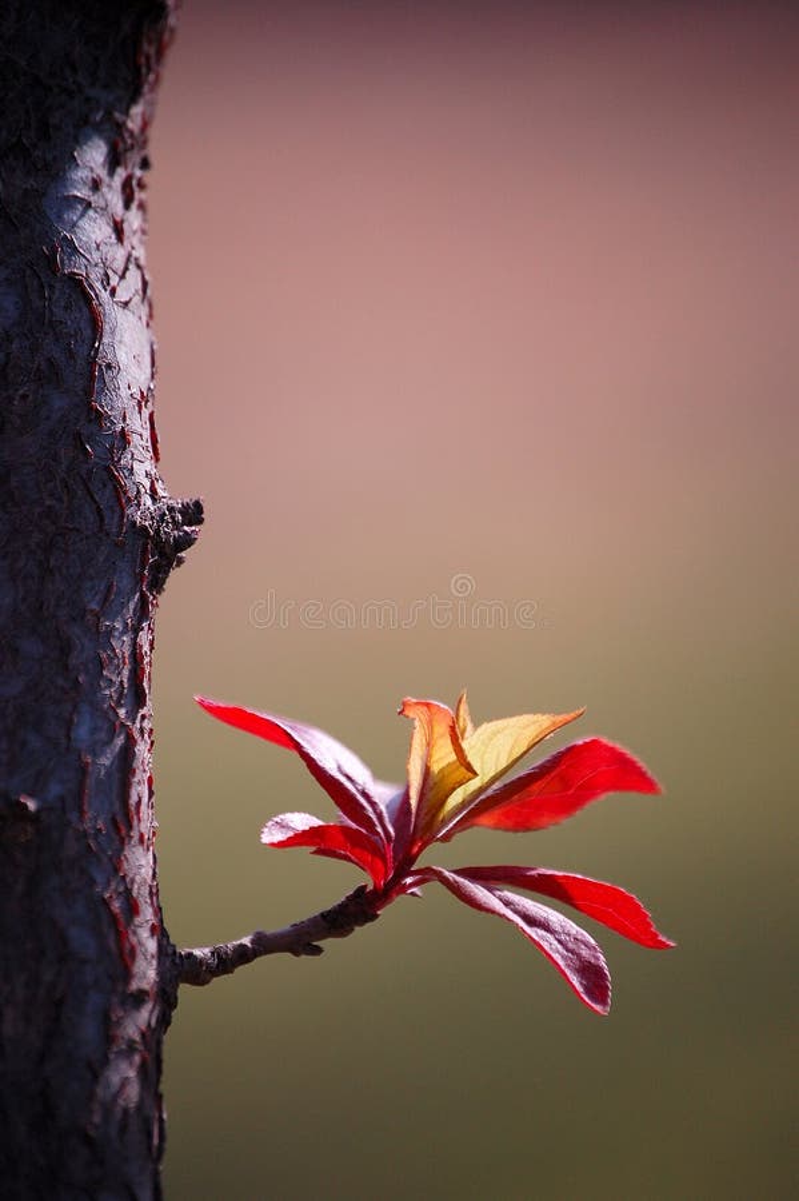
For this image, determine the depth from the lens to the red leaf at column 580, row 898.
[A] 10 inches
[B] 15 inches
[A] 10 inches
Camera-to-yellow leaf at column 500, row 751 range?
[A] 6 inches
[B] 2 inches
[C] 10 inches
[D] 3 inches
[C] 10 inches
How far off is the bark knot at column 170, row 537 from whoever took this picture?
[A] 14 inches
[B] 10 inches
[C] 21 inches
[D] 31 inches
[B] 10 inches
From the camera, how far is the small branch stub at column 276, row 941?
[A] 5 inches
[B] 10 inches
[B] 10 inches
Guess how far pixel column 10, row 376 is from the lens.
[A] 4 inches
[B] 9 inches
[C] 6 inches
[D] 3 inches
[B] 9 inches
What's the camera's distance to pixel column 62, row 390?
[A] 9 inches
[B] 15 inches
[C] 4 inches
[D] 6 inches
[A] 9 inches
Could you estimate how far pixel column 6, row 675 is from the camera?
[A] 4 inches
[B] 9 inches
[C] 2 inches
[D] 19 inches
[B] 9 inches
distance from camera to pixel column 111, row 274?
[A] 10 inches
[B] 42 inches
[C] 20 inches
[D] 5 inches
[A] 10 inches
